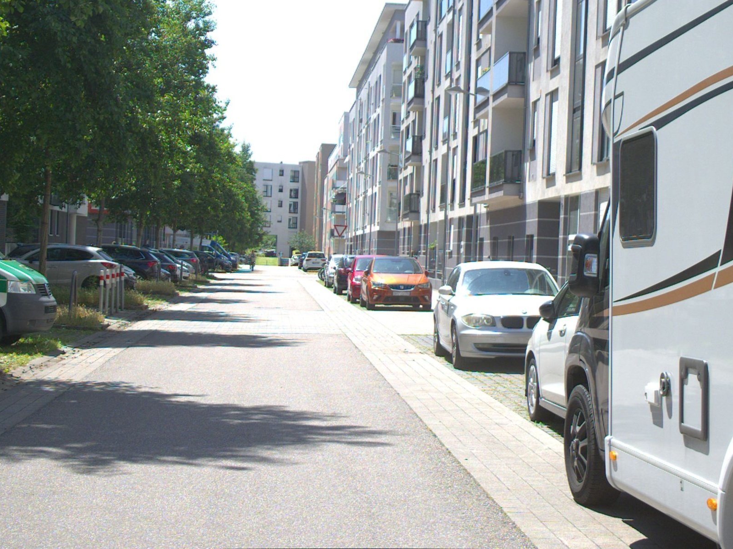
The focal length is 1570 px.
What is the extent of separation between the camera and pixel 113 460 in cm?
1131

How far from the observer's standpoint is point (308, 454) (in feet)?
38.5

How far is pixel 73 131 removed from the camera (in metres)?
31.4

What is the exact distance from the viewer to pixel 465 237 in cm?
6437

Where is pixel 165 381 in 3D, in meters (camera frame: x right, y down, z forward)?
(-2.29, 1.22, 17.82)

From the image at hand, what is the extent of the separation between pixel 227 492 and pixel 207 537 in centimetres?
151

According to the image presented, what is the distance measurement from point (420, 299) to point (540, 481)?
1216 inches

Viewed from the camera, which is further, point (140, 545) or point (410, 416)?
point (410, 416)

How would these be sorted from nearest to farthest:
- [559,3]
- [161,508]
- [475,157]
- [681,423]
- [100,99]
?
[681,423]
[161,508]
[100,99]
[559,3]
[475,157]

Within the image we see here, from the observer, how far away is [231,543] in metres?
8.08

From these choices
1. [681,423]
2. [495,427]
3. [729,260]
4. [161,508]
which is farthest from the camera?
[495,427]

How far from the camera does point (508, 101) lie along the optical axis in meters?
48.1

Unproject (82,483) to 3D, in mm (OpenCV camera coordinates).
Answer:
(-1816, 1331, 10026)

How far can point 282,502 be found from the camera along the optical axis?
31.0 ft

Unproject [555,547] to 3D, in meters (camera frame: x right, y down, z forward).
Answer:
(0.98, 1.41, 8.17)

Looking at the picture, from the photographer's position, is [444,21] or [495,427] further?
[444,21]

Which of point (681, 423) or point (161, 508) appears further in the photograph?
point (161, 508)

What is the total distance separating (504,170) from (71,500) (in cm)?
4026

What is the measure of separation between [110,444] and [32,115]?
20160 millimetres

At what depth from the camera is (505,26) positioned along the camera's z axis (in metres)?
51.2

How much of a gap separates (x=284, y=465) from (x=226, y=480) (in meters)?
0.97

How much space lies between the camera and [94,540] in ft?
26.6

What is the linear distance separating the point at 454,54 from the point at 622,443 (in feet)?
211
